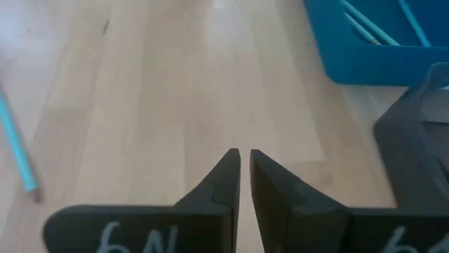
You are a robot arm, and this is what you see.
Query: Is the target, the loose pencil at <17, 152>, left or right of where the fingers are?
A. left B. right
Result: A. left
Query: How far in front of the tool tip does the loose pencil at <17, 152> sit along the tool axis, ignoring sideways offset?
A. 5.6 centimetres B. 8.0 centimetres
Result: B. 8.0 centimetres
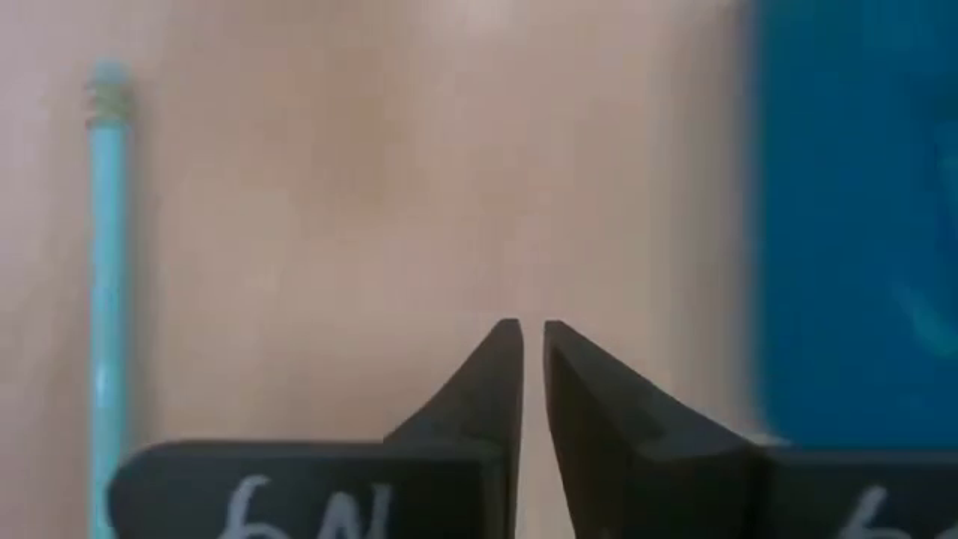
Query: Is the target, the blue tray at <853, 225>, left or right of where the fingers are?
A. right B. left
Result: A. right
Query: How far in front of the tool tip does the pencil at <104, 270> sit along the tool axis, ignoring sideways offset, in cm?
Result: 0.6 centimetres
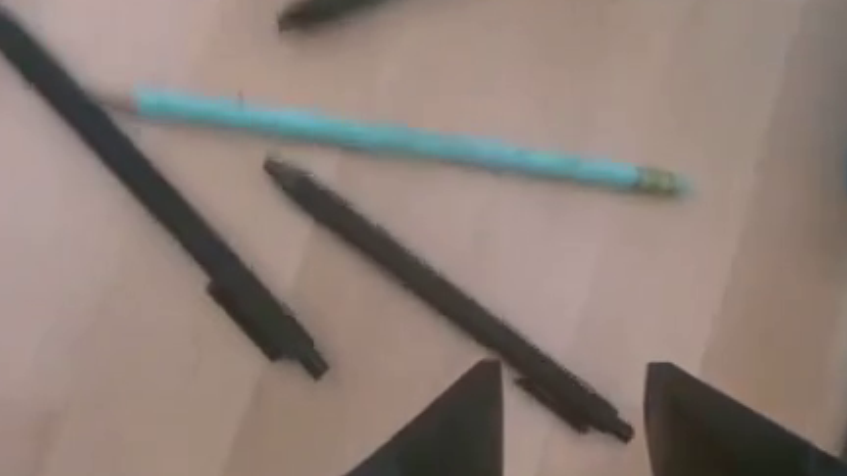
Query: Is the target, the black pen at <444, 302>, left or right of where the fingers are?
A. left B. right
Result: A. left
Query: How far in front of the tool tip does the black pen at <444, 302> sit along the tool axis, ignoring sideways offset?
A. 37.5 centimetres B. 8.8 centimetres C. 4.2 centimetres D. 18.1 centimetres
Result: B. 8.8 centimetres
